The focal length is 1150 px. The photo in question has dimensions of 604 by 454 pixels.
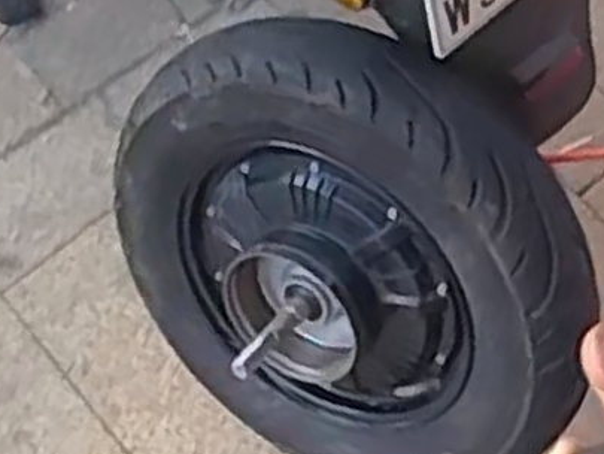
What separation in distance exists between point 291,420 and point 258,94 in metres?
0.310

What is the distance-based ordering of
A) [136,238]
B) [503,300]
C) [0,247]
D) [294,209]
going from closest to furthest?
[503,300]
[294,209]
[136,238]
[0,247]

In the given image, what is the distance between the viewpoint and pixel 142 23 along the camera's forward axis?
1134 millimetres

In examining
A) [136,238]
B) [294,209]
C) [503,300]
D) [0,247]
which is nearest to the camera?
[503,300]

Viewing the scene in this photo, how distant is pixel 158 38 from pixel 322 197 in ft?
1.207

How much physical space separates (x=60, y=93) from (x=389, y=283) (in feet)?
1.465

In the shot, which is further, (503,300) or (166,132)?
(166,132)

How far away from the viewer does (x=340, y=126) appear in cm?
76.5

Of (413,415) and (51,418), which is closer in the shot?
(413,415)

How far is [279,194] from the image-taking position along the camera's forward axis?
856 millimetres

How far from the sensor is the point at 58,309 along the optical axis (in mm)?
1063

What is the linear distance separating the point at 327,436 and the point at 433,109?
33.2cm

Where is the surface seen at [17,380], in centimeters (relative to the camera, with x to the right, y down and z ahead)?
(-26.1, 14.0, 104.5)

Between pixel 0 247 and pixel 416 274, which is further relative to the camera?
pixel 0 247

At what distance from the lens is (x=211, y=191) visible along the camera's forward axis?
913 mm

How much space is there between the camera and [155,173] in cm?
90.4

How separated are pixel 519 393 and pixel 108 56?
0.551 metres

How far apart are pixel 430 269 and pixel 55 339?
40.4cm

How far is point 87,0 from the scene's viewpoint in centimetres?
113.8

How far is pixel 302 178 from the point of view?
0.846 m

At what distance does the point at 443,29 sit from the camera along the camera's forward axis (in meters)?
0.745

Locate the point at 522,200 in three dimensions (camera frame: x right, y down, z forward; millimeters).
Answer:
(143, -17, 756)

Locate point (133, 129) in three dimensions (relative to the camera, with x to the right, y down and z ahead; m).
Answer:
(-0.131, -0.076, 0.887)
